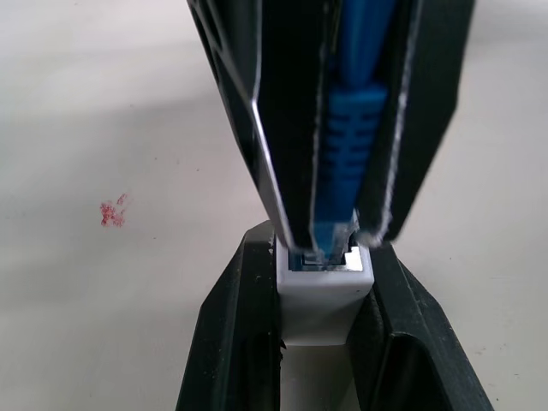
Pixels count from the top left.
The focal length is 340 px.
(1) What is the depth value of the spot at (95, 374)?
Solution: 3.5 inches
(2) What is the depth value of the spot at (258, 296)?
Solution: 2.5 inches
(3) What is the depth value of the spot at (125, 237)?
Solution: 4.5 inches
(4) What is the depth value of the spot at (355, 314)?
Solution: 2.9 inches
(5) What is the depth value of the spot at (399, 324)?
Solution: 2.4 inches
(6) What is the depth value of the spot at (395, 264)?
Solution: 2.8 inches
